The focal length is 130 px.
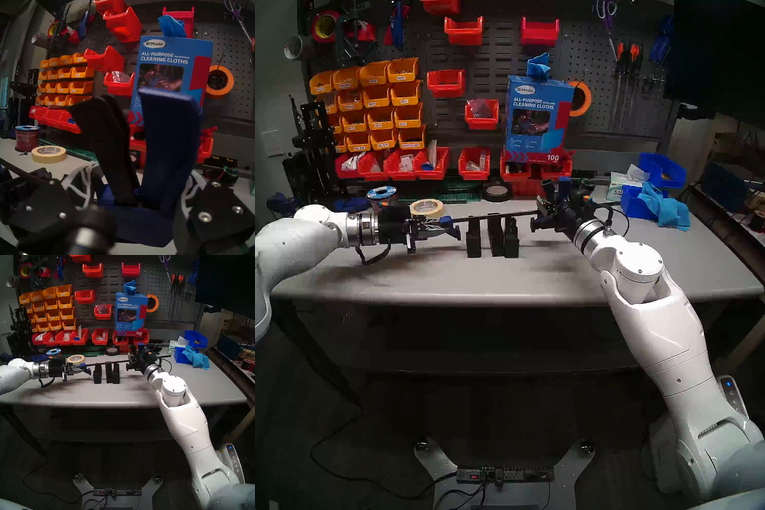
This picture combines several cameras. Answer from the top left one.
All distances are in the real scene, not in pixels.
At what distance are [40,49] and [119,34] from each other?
0.973 m

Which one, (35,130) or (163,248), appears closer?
(163,248)

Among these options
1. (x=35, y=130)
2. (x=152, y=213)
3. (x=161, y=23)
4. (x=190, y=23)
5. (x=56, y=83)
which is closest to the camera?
(x=152, y=213)

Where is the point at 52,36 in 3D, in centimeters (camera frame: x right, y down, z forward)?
(-44.4, -52.7, 62.8)

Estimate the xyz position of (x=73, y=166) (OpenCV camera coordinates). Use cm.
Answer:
(-17.4, 12.3, 39.3)

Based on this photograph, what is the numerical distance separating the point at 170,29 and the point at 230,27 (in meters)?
0.332

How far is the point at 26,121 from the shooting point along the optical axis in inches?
27.28

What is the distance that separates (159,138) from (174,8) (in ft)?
2.224

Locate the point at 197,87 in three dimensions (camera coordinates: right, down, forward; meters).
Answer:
(0.161, -0.093, 0.272)

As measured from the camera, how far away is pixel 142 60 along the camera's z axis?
31.1cm

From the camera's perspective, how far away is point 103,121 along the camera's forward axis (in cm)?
6.2

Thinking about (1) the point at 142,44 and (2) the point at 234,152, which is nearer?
(1) the point at 142,44

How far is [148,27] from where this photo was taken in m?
0.499

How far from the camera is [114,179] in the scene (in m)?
0.080

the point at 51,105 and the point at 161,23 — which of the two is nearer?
the point at 161,23

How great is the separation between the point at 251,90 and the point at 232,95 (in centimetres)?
7.5

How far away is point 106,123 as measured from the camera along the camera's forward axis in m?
0.062

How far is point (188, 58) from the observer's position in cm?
26.8

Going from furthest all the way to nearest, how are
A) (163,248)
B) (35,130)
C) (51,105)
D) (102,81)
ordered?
(102,81)
(51,105)
(35,130)
(163,248)

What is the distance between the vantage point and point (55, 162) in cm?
39.6

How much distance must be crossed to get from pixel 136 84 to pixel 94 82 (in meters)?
0.376

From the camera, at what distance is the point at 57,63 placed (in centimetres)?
64.5

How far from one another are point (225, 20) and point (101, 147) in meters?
0.674
